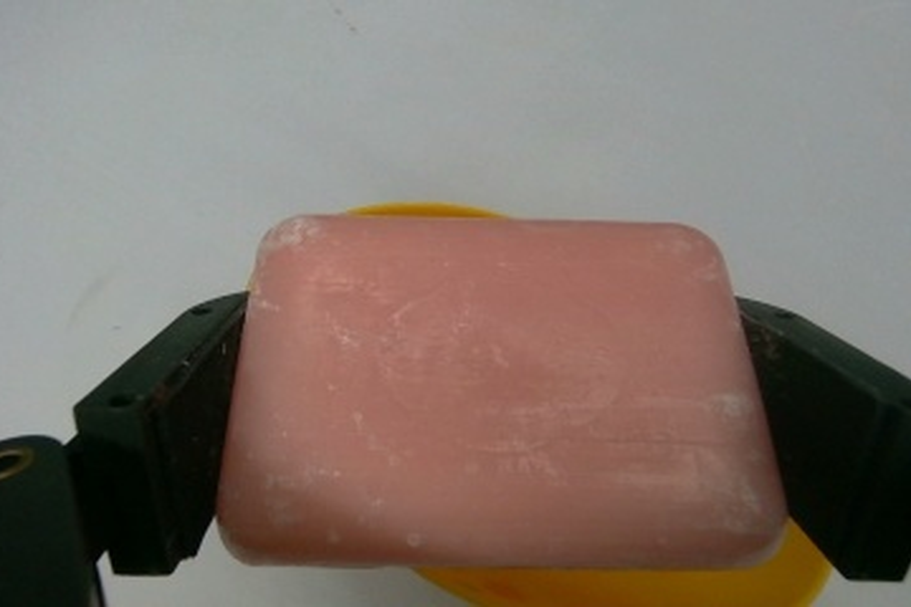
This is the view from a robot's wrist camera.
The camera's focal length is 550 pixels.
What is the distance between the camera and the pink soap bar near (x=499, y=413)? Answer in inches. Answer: 2.9
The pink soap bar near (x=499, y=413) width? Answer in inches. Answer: 1.9
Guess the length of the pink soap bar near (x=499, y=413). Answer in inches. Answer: 2.9
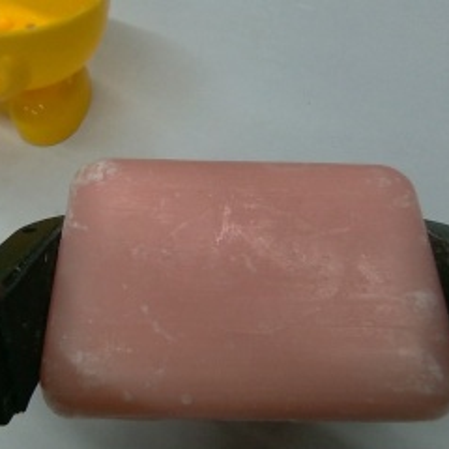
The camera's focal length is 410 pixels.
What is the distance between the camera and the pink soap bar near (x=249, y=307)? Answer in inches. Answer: 2.9
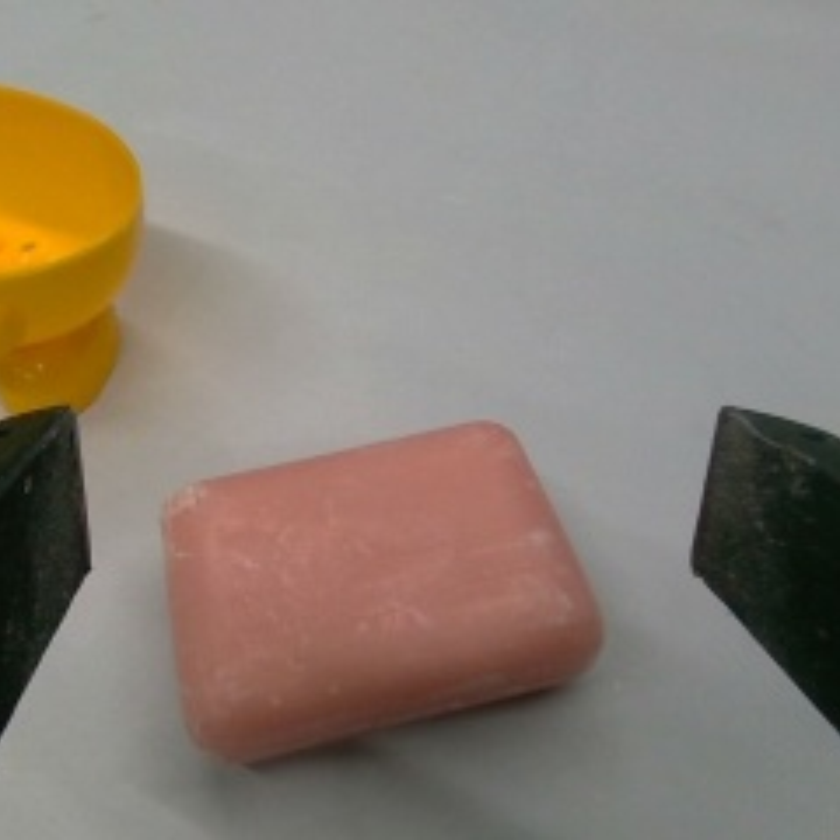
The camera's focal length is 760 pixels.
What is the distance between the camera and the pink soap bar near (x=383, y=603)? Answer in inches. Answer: 5.4
